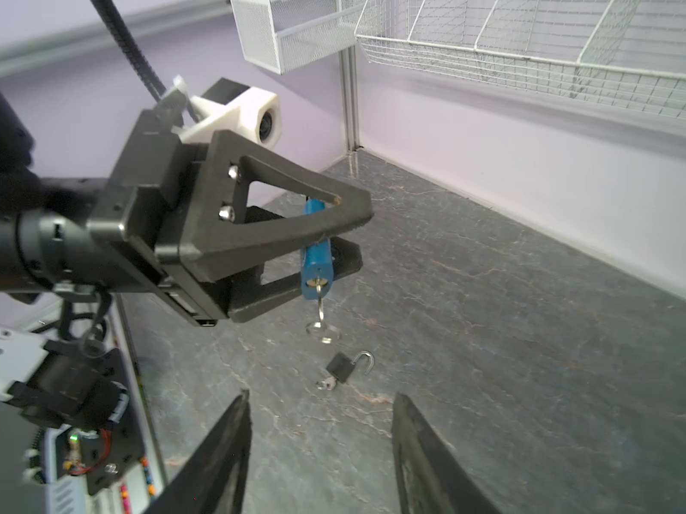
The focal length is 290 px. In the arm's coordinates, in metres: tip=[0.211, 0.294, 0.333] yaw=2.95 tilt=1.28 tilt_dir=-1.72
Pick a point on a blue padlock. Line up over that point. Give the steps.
Blue padlock: at (316, 271)
Where the gripper would land: below the picture
Offset right in the picture ~ 0.000 m
Offset up in the picture ~ 0.055 m
Picture right, in the arm's axes = (cos(yaw), sin(yaw)) = (cos(2.95), sin(2.95)) = (-0.982, 0.190)
Picture up, in the arm's axes = (-sin(yaw), cos(yaw)) = (-0.190, -0.982)
Move = offset right * picture right + offset up * picture up = 0.000 * (-0.982, 0.190) + 0.055 * (-0.190, -0.982) = (-0.010, -0.054) m
New position = tip + move = (0.211, 0.294) + (-0.010, -0.054) = (0.201, 0.240) m
Distance to move = sqrt((-0.010)**2 + (-0.054)**2) = 0.055 m
Lined up to begin with (within 0.02 m)? 0.055 >= 0.02, so no
